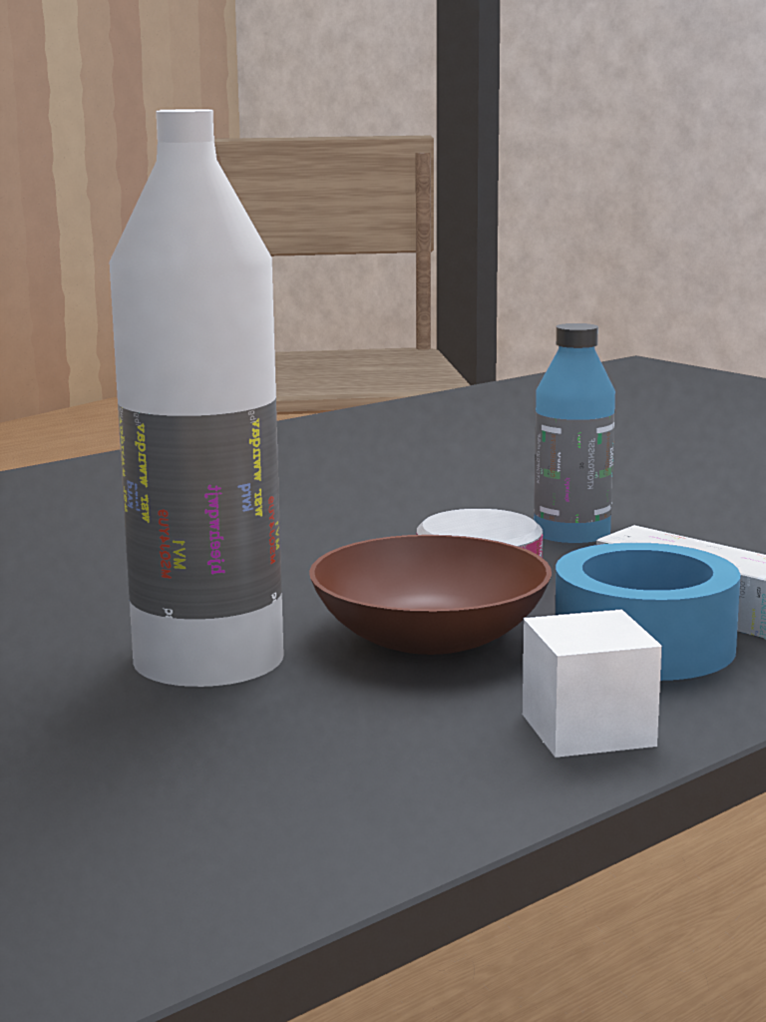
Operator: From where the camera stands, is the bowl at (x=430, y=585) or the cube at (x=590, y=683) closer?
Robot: the cube
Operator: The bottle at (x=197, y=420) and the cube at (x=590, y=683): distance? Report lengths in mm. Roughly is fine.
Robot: 248 mm
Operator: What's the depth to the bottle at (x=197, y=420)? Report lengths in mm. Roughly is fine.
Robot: 811 mm
